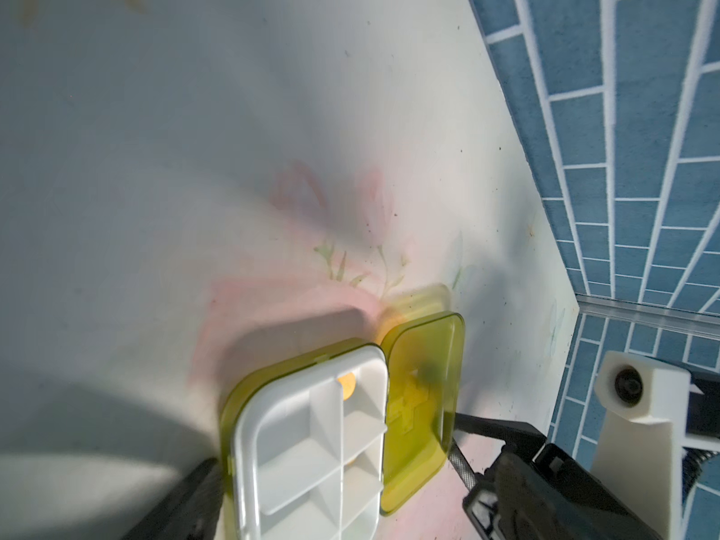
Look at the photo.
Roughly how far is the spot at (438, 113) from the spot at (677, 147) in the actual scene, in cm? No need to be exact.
Around 23 cm.

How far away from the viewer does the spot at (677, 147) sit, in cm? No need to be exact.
About 24 cm.

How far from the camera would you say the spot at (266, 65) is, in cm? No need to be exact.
Its depth is about 9 cm.

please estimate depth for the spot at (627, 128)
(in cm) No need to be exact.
24 cm, roughly.

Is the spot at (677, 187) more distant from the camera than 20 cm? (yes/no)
Yes.

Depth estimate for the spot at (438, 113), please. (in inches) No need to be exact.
Close to 6 in.

